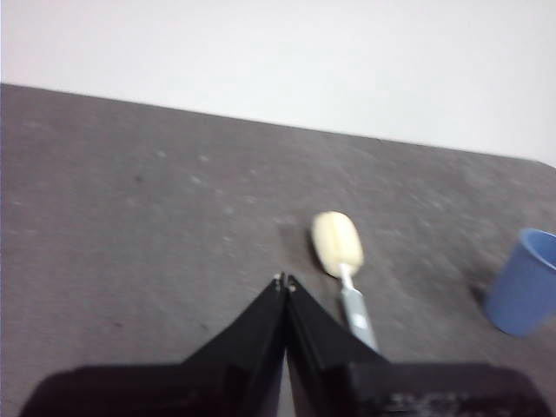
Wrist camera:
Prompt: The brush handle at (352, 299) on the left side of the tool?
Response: no

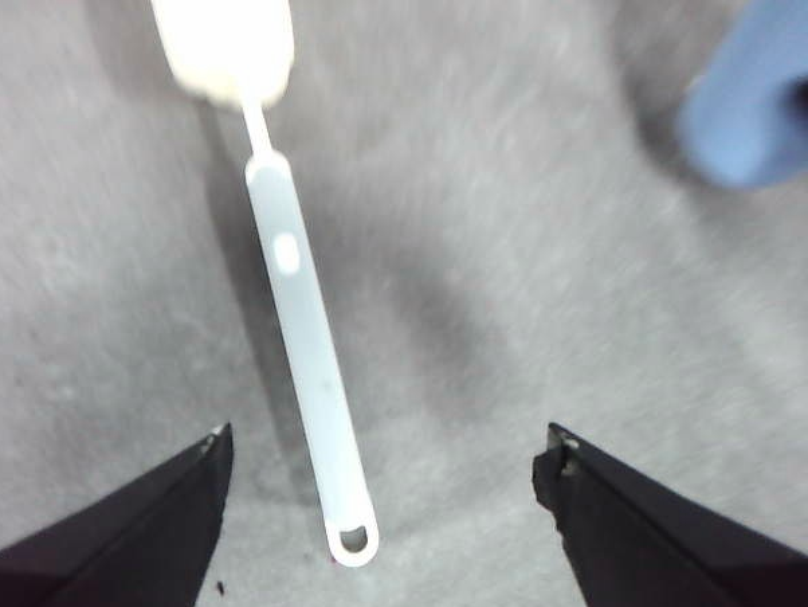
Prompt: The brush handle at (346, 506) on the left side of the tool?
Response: yes

